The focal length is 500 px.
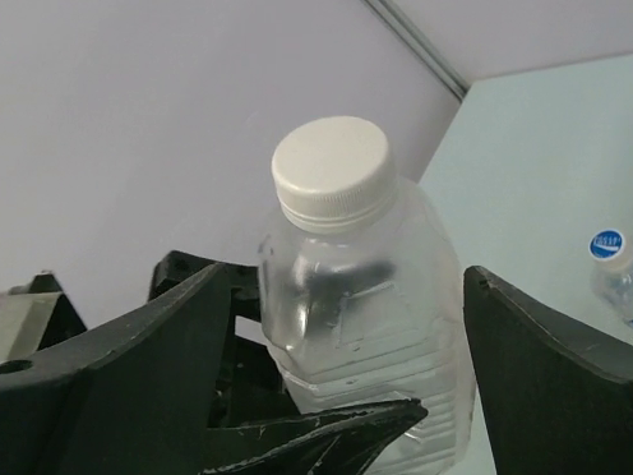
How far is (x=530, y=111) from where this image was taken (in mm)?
814

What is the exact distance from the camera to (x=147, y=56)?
2.507ft

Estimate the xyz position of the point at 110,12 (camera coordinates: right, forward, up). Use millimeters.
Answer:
(-300, 732, 329)

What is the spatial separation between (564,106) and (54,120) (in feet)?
2.511

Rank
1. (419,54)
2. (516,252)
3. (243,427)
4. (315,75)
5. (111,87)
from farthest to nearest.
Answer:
(419,54) → (315,75) → (111,87) → (516,252) → (243,427)

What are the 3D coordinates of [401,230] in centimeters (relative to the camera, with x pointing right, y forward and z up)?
(2.9, 16.9, 0.2)

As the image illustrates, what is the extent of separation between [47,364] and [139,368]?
0.047 ft

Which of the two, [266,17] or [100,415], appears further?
[266,17]

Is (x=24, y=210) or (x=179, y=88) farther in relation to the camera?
(x=179, y=88)

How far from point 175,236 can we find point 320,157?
70.8cm

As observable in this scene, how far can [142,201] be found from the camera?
79.3 centimetres

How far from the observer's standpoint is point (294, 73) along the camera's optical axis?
0.876m

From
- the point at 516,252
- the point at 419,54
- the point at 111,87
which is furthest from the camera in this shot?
the point at 419,54

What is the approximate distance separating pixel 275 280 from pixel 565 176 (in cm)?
63.5

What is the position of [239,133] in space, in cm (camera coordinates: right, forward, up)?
(-12.9, 84.8, 17.6)

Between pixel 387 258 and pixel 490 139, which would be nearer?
pixel 387 258

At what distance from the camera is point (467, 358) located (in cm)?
20.0

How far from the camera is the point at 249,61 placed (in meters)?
0.837

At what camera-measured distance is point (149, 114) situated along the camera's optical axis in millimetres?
778

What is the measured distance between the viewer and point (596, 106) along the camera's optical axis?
2.314 ft

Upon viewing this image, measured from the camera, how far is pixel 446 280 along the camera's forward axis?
178mm

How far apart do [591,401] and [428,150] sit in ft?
3.312

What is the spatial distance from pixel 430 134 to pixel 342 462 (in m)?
0.904
